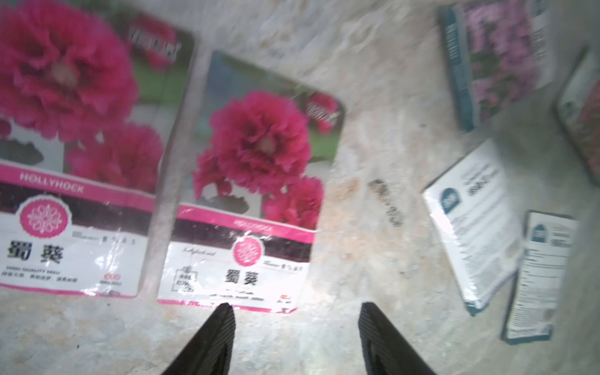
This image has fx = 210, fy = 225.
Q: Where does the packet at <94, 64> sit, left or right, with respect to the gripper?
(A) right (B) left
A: B
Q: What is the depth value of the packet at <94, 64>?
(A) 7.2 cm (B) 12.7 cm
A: B
